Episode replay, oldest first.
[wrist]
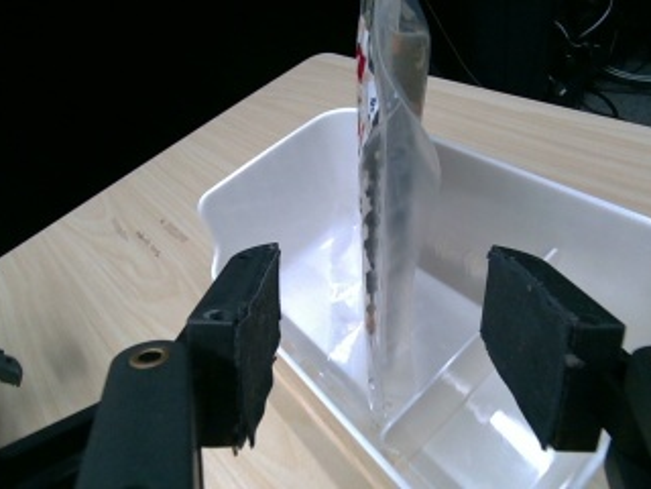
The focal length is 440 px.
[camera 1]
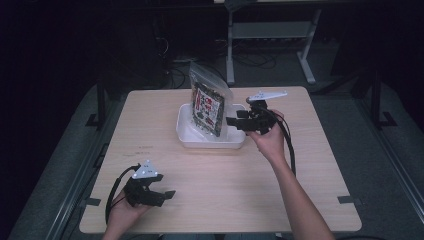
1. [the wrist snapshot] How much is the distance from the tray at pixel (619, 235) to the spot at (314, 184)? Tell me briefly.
It comes to 0.195 meters.
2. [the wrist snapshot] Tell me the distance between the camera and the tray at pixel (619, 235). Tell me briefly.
Somewhere near 0.188 meters.
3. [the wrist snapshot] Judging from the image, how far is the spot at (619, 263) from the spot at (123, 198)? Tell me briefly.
0.447 meters or so.
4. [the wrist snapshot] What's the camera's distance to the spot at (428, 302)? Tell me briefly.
It's about 0.287 meters away.
